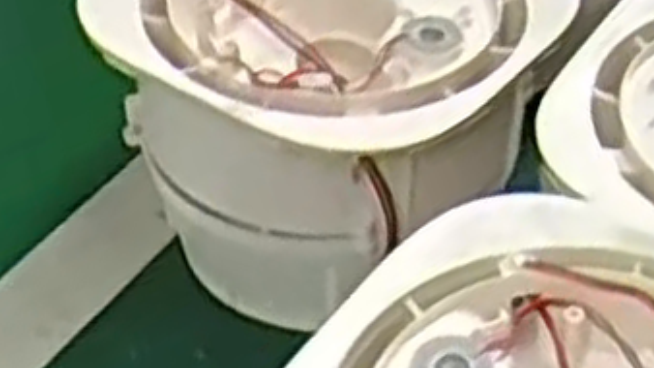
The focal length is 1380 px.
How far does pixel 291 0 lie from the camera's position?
0.488 meters

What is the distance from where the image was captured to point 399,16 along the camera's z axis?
1.494ft

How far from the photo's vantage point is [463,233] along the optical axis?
367mm

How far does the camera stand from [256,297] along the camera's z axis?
46.4 centimetres

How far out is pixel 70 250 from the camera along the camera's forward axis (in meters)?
0.503

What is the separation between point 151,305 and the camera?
484 millimetres

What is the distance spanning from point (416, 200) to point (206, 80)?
7.3 centimetres

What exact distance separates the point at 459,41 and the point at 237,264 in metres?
0.103

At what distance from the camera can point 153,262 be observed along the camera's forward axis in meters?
0.496

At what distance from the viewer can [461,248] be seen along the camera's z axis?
363 millimetres

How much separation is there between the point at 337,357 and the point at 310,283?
114mm

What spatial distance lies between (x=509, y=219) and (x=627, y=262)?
3.4 centimetres

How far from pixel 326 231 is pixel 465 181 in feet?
0.155

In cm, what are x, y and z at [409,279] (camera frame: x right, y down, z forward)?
(2.1, 2.5, 35.7)

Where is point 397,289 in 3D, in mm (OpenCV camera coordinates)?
(18, 27, 354)

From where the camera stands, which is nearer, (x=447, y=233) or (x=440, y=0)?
(x=447, y=233)

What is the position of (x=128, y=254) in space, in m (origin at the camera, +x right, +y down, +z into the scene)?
(-0.069, 0.024, 0.498)

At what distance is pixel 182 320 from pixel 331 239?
0.072 metres

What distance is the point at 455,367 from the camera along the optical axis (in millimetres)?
331
